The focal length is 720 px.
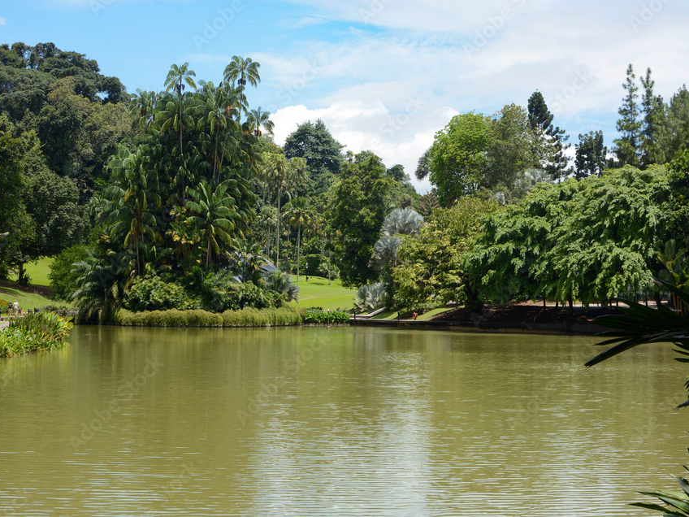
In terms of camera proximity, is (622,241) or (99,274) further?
(99,274)

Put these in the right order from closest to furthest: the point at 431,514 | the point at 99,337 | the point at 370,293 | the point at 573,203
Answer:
the point at 431,514 < the point at 99,337 < the point at 573,203 < the point at 370,293

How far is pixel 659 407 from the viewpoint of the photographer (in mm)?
14788

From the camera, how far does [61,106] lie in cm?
7740

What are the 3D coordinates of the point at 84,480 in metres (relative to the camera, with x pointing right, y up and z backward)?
(-3.16, -2.70, -8.65)

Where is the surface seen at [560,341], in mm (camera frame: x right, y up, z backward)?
(10654, -4076, -35874)

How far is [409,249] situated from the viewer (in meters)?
50.5

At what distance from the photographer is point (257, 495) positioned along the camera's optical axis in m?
8.26

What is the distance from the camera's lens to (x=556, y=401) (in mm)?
15797

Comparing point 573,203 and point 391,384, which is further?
point 573,203

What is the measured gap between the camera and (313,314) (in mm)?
53360

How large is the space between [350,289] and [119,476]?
6811cm

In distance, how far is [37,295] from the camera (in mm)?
63194

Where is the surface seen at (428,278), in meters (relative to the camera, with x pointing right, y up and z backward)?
(5.79, -1.37, -49.79)

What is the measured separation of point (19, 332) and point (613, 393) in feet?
62.2

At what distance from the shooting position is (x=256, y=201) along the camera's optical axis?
57871mm

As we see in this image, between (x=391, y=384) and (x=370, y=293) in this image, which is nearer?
(x=391, y=384)

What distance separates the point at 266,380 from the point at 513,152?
5436 cm

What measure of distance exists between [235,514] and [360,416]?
20.9 feet

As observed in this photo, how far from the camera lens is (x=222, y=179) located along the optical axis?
55.9 meters

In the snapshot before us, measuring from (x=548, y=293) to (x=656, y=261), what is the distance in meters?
6.15

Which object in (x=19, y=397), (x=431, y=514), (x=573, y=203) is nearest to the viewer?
(x=431, y=514)

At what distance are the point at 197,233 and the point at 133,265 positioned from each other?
508 cm
